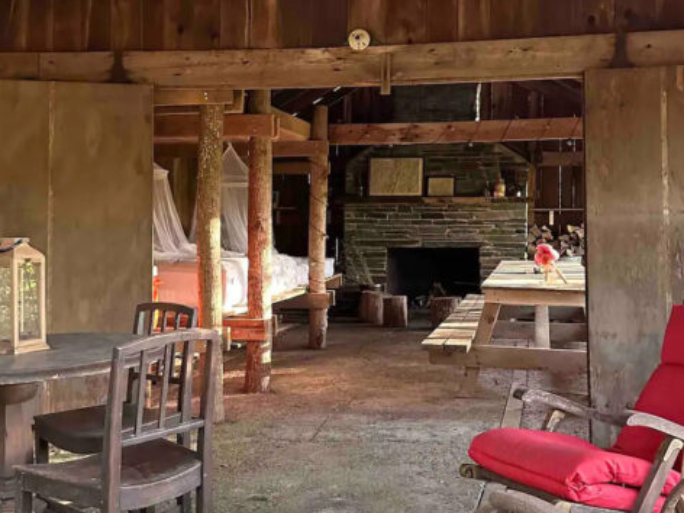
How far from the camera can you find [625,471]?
2.31m

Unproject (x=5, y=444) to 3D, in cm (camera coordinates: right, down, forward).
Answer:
(-125, 70, 270)

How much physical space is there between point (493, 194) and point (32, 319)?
29.1ft

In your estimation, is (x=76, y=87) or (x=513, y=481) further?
(x=76, y=87)

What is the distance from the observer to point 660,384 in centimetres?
291

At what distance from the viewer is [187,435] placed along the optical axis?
2.87m

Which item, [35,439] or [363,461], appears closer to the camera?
[35,439]

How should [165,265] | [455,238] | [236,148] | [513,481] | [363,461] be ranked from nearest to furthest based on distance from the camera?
1. [513,481]
2. [363,461]
3. [165,265]
4. [236,148]
5. [455,238]

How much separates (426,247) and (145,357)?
9260 mm

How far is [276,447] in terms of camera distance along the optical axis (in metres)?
4.28

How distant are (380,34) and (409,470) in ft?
8.39

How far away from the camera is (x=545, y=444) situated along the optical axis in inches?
98.0

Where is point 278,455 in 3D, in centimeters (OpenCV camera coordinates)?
(-36, 114, 410)

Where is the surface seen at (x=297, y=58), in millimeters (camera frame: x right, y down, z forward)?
(-273, -1225, 4447)

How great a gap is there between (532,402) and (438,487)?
89 cm

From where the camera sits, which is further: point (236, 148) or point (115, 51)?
point (236, 148)

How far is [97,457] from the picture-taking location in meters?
2.38

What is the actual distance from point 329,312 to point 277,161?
8.26ft

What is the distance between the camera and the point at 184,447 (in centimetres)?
262

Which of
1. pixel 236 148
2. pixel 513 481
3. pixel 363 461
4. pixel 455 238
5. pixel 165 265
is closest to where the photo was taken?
pixel 513 481

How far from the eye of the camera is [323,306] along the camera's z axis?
8.12 m

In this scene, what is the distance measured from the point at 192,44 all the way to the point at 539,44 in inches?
84.8

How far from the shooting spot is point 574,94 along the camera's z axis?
30.2 feet
